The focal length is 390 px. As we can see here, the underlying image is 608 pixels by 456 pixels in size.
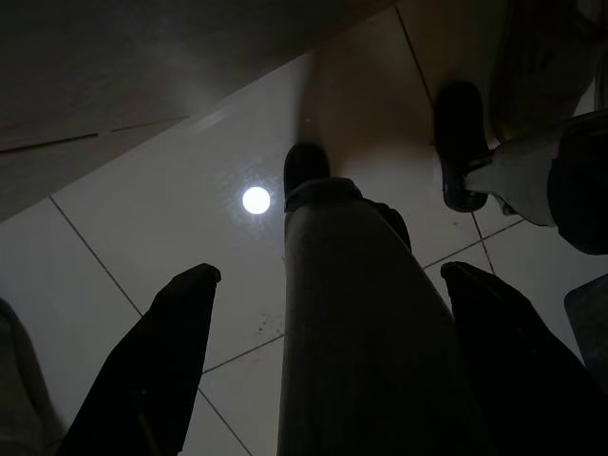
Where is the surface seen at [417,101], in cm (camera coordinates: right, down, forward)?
(15.4, -17.7, 53.0)

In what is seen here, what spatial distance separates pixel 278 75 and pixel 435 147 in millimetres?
241

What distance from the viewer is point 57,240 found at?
1.928 feet

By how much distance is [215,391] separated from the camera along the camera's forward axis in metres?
0.68

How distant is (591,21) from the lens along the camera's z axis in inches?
17.43

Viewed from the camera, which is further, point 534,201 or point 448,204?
point 448,204

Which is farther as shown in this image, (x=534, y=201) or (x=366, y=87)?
(x=366, y=87)

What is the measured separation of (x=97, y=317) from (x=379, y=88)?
56.4 cm

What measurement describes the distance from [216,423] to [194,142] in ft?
1.65

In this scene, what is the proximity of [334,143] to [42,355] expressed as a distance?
23.15 inches

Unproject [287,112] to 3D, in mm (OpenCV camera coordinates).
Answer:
(-26, -161, 530)

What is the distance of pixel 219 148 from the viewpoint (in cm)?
54.7

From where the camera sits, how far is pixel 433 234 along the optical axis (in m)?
0.60

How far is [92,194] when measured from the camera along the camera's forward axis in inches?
22.22

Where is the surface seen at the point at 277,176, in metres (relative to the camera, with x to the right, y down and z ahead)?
(-0.041, -0.077, 0.562)

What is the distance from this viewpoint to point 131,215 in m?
0.58

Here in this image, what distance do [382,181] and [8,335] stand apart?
0.65 metres

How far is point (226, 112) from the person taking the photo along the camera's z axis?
0.53 meters

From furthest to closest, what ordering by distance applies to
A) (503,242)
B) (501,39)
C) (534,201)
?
(503,242)
(501,39)
(534,201)

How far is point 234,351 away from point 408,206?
1.228 ft

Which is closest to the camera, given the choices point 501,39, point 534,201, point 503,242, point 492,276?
point 492,276

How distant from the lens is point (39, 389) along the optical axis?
64.6cm

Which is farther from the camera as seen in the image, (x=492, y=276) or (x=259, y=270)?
(x=259, y=270)
